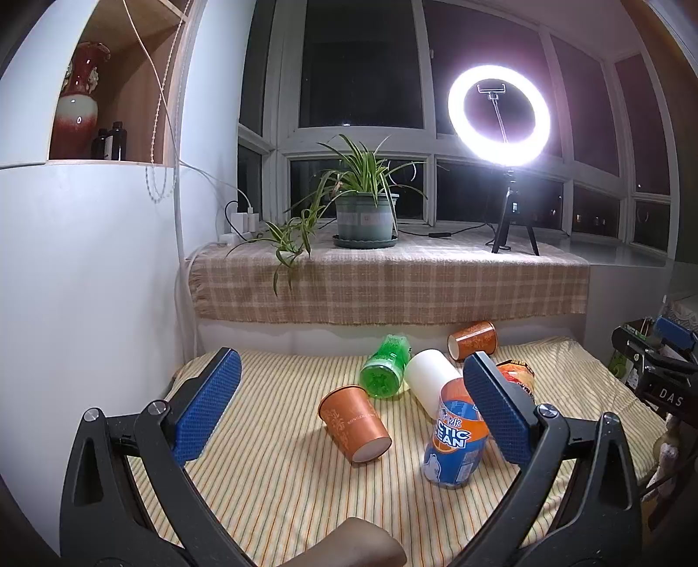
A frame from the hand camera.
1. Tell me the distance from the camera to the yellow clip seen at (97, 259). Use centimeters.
not in this picture
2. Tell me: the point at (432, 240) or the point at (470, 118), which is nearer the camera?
point at (470, 118)
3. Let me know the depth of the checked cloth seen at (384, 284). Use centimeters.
49.4
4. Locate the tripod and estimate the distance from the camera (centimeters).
(499, 116), 48.7 cm
